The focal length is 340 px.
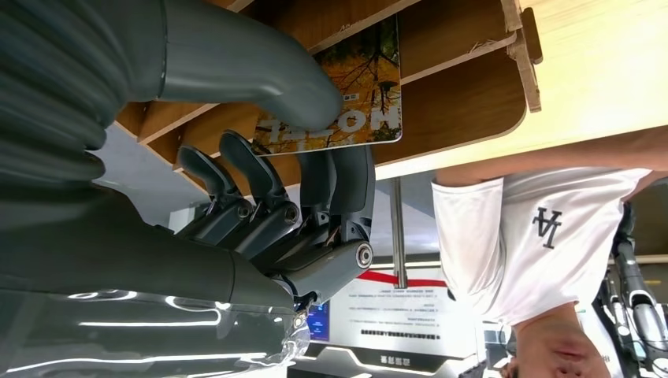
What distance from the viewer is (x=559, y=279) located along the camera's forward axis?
613mm

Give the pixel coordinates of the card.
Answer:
[354,87]

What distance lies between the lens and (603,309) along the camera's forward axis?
56.68 inches
